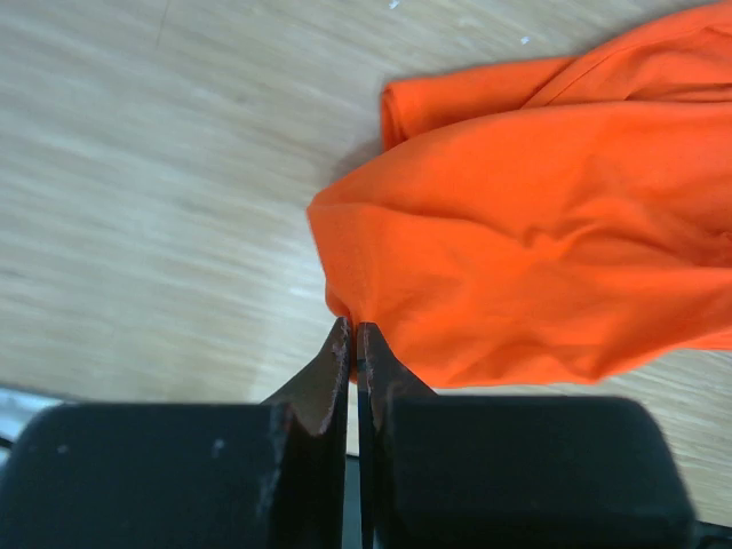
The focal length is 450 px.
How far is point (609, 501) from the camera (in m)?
0.030
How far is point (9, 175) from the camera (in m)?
0.248
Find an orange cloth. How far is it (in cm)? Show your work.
Position in the image: (534, 235)
Edge pixels: (508, 64), (584, 381)
Size in the image = √((584 - 508)² + (381 - 64)²) = 326 px
True size ≈ 20.2 cm
Depth = focal length · true size / size in the image = 450 · 20.2 / 326 = 27.9 cm
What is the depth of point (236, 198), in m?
0.270
